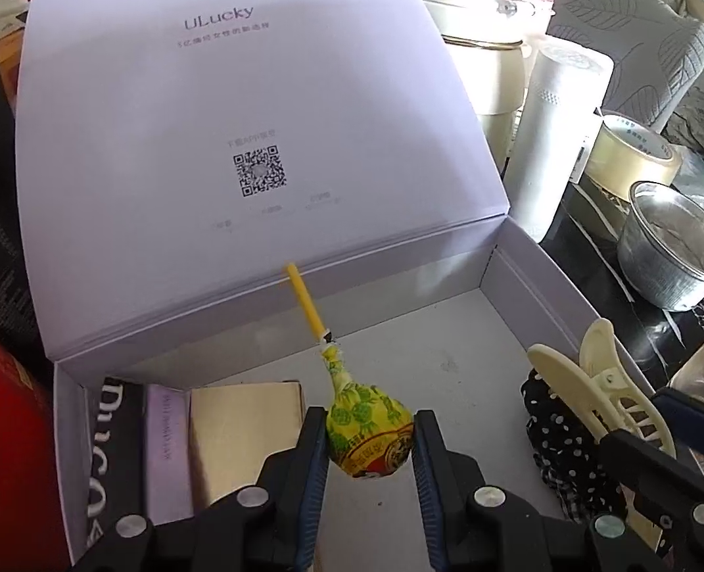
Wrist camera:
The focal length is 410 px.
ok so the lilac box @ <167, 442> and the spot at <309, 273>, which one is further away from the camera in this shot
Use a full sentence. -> Of the lilac box @ <167, 442> and the spot at <309, 273>, the one sitting further away is the spot at <309, 273>.
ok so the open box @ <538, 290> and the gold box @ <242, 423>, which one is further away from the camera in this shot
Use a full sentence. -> Of the open box @ <538, 290> and the gold box @ <242, 423>, the one sitting further away is the open box.
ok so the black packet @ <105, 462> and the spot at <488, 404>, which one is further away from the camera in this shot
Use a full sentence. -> Of the black packet @ <105, 462> and the spot at <488, 404>, the one sitting further away is the spot at <488, 404>.
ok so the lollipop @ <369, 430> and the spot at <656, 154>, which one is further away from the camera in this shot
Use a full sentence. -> Of the lollipop @ <369, 430> and the spot at <656, 154>, the one sitting further away is the spot at <656, 154>.
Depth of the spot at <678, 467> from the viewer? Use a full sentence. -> The spot at <678, 467> sits 7.8 cm from the camera.
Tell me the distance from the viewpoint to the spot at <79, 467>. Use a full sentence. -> The spot at <79, 467> lies at roughly 11.7 cm from the camera.
